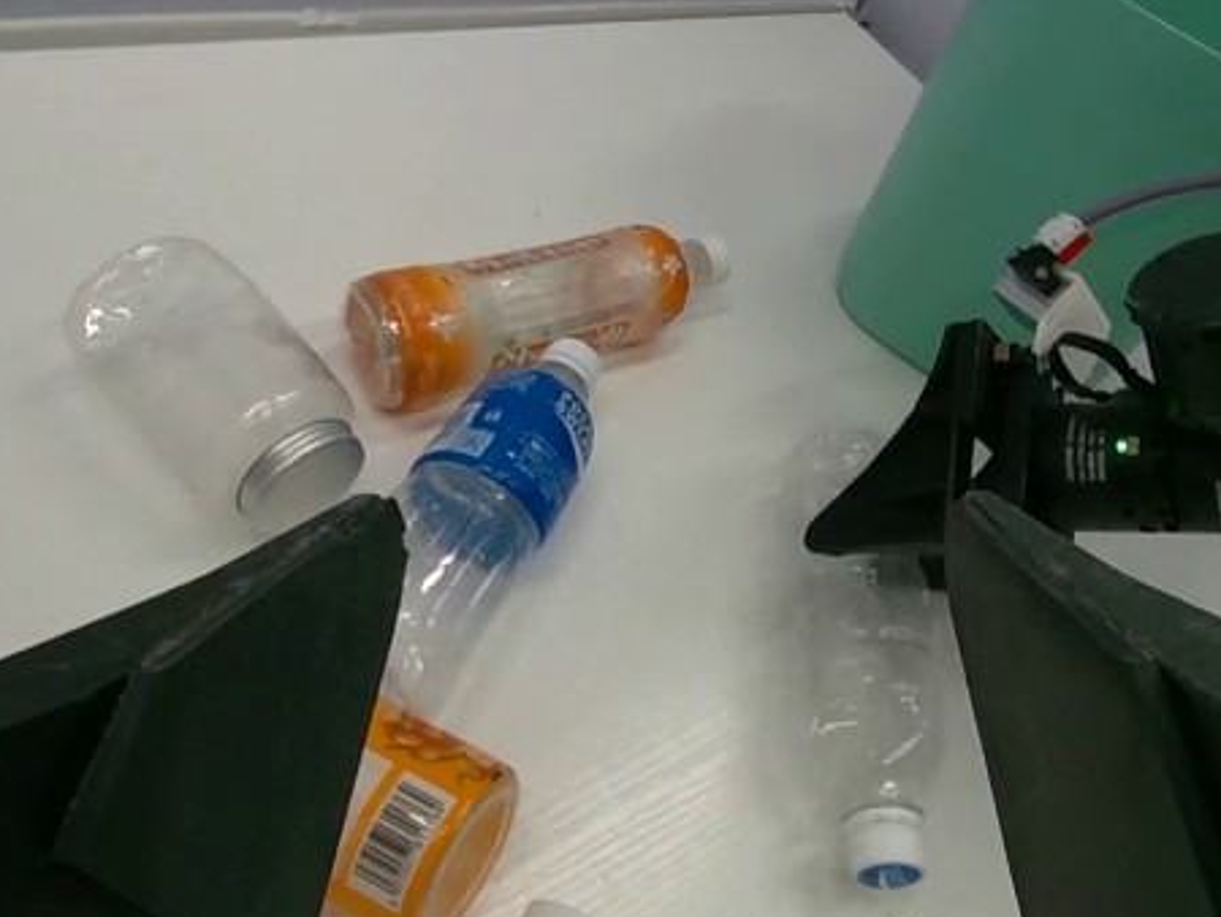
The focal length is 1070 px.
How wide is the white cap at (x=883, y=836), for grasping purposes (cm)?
Approximately 3.1 cm.

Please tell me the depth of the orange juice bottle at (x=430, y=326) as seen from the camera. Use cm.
Approximately 48.0 cm.

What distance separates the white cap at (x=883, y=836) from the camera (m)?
Approximately 0.418 m.

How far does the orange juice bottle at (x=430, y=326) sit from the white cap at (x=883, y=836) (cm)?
Approximately 29.0 cm.

